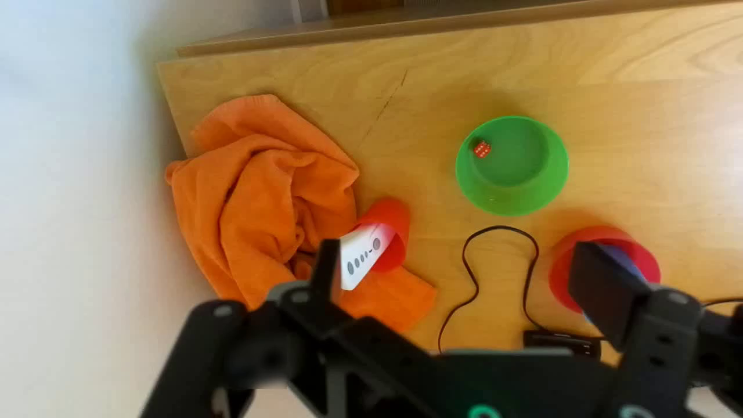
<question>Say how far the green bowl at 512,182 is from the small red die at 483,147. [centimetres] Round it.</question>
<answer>6cm</answer>
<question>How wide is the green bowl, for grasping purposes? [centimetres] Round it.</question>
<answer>12cm</answer>
